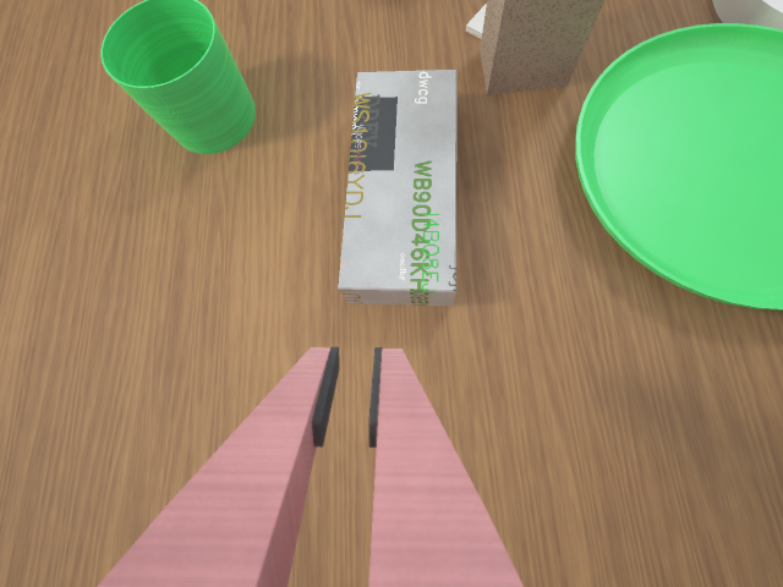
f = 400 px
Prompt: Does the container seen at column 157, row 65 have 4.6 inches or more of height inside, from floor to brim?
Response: no

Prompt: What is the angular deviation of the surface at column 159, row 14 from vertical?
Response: approximately 1°

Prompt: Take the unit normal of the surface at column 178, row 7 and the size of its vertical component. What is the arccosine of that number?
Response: approximately 89°

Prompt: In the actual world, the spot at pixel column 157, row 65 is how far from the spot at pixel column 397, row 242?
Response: approximately 8.2 inches

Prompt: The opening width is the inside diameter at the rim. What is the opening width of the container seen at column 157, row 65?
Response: approximately 2.6 inches

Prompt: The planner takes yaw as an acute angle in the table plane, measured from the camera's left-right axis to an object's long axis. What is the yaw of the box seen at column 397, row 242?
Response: approximately 87°

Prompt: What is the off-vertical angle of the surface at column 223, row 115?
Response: approximately 3°

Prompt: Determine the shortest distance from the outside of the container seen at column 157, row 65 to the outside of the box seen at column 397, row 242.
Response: approximately 3.0 inches

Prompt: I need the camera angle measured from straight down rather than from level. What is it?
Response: approximately 17°

